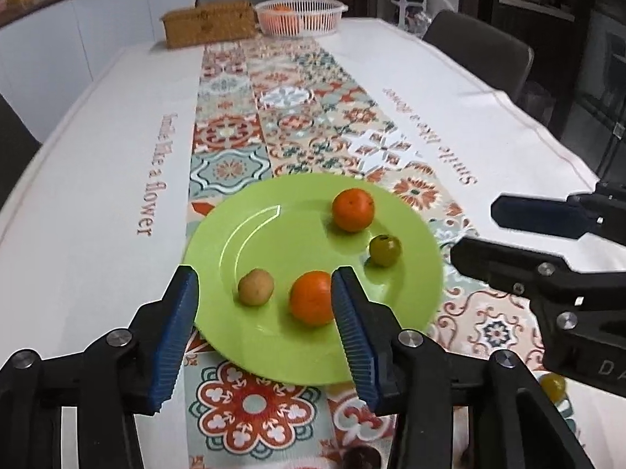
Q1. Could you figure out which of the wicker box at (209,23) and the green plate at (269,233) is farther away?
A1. the wicker box

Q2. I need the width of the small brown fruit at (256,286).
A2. 2.8 centimeters

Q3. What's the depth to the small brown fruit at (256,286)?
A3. 24.9 centimeters

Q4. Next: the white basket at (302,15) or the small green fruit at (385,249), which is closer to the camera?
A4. the small green fruit

